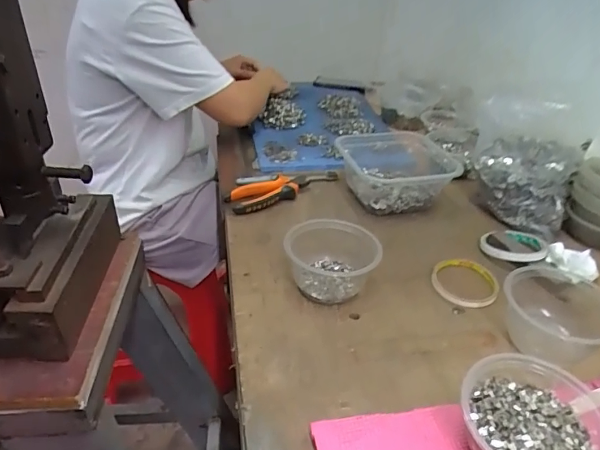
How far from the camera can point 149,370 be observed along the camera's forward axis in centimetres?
84.9

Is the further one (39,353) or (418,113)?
(418,113)

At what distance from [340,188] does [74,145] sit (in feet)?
1.772

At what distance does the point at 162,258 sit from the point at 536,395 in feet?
2.530

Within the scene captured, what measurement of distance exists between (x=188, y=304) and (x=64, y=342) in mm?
791

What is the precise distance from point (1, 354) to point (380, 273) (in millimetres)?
450

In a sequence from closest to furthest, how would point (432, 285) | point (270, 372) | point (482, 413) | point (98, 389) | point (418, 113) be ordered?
point (482, 413) → point (270, 372) → point (98, 389) → point (432, 285) → point (418, 113)

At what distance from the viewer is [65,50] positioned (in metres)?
0.794

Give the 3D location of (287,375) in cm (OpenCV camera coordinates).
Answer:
(-1.2, 15.2, 44.9)

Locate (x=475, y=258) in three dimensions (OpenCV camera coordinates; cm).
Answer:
(24.8, 4.8, 63.1)

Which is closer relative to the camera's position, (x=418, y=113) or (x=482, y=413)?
(x=482, y=413)

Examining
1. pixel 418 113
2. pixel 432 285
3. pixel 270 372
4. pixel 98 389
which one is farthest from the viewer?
pixel 418 113

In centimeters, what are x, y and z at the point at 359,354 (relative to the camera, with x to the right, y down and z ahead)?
(6.4, 13.9, 47.7)

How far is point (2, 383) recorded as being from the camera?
47.2cm

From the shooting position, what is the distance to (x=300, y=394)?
431 mm

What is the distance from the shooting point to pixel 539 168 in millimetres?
673

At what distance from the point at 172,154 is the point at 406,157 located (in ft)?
1.498

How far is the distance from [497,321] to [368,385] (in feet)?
0.622

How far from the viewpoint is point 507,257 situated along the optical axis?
1.955 ft

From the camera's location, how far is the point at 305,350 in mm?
478

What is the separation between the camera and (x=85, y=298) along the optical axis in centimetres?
54.7

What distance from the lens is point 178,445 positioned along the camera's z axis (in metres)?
1.073

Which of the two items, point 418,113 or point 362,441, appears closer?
point 362,441
